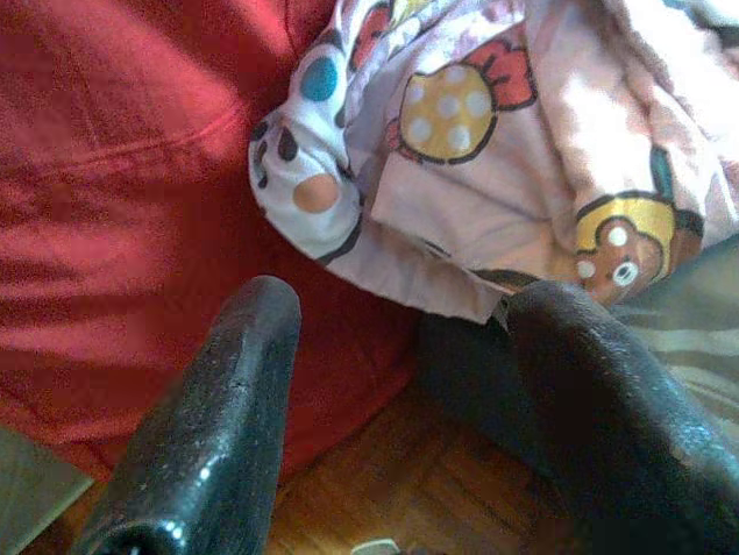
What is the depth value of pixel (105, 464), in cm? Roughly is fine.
About 38 centimetres
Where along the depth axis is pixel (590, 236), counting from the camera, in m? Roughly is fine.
About 0.24 metres
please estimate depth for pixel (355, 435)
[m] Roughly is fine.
About 0.62 metres
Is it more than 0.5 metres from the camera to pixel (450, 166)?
No
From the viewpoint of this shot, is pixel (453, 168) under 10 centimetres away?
No
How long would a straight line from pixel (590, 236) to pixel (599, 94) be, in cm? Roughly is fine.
About 8 centimetres
